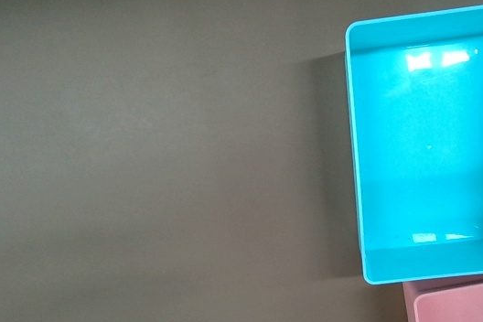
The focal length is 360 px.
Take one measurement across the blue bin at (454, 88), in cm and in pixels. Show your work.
Actual size ≈ 31.4 cm
Opposite edges: (453, 9), (473, 274)
Size in pixels = √((473 − 453)² + (274 − 9)²) = 266 px
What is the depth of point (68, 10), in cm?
49.4
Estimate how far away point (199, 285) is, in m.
0.573
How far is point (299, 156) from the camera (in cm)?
52.6
